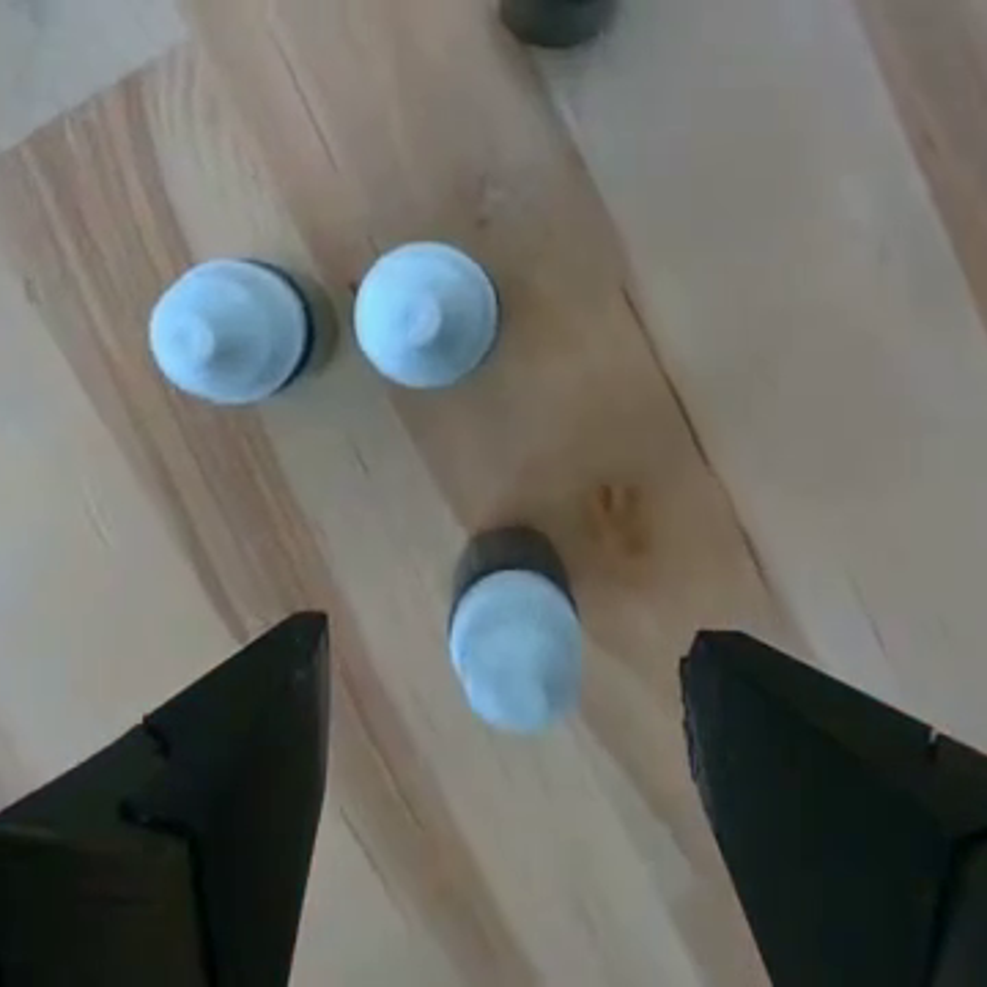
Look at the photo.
(1) Compared with the jaws, is the small bottle at (228,324) on the left or the right?
Solution: The small bottle at (228,324)? left.
(2) My hand camera: how far up or down to the small bottle at (228,324) from my aim? Round it.
Solution: The small bottle at (228,324) is 4 cm up.
(3) The small bottle at (228,324) is how far from the camera? Round it.
Solution: It's 10 cm away.
